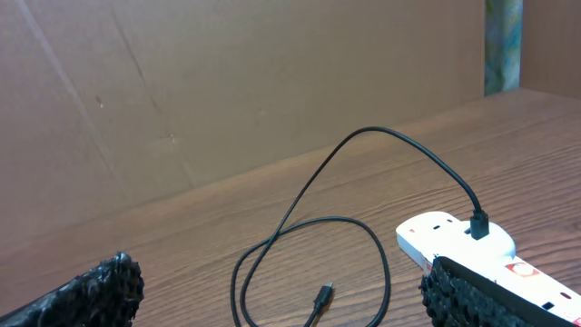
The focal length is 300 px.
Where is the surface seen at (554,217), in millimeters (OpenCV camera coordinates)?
(281, 58, 308)

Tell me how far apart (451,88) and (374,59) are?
7.30 inches

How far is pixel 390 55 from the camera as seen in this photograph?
1.915ft

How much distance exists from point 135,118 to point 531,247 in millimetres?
641

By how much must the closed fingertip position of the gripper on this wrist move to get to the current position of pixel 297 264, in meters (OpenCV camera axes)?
(0.012, 0.089, 0.259)

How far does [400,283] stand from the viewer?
29.1 centimetres

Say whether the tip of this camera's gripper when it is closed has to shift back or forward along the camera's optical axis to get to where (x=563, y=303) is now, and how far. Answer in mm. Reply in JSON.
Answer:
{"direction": "forward", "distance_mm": 117}

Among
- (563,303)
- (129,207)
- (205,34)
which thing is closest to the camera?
(563,303)

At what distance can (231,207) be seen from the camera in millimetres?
522

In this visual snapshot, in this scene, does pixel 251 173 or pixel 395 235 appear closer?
pixel 395 235

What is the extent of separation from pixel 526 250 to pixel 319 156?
1.229ft

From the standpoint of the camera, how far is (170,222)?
1.761 ft

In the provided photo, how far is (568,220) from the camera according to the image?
30.1cm

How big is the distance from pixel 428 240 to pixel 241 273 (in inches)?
8.67

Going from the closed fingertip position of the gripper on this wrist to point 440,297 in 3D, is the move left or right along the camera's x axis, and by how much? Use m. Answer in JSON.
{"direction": "right", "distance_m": 0.046}

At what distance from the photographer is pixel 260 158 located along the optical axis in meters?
0.638

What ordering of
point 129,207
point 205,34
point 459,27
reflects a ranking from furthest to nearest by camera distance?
1. point 129,207
2. point 459,27
3. point 205,34

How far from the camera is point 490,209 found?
1.129 feet

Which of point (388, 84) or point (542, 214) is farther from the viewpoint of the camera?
point (388, 84)

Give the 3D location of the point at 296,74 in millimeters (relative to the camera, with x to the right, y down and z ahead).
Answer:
(17, -172, 581)

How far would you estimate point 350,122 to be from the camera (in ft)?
2.059

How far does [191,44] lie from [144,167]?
0.891 feet

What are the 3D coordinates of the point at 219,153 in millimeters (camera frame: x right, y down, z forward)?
(-145, -19, 625)

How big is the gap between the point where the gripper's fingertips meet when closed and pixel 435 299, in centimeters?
4.7

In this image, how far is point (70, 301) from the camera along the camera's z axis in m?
0.065

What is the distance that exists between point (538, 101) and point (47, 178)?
3.236 feet

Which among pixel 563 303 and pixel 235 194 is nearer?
pixel 563 303
